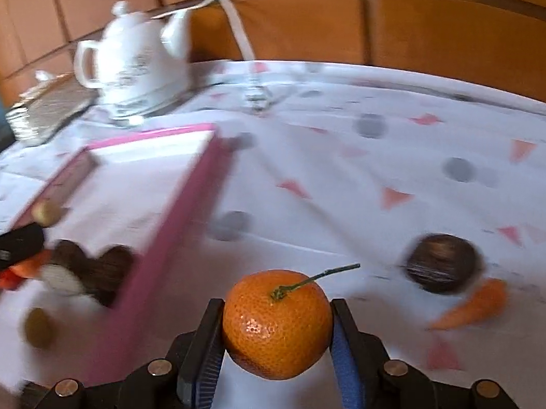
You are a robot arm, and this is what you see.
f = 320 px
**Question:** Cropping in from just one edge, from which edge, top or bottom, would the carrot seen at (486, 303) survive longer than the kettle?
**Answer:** Top.

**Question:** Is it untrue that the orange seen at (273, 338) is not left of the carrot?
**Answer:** Yes.

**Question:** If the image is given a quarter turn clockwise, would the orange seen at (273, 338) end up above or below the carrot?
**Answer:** Above.

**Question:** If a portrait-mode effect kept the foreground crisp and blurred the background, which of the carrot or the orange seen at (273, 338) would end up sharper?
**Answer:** The orange.

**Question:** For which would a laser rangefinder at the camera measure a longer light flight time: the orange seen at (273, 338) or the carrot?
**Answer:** The carrot.

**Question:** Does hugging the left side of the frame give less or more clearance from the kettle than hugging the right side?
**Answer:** Less.

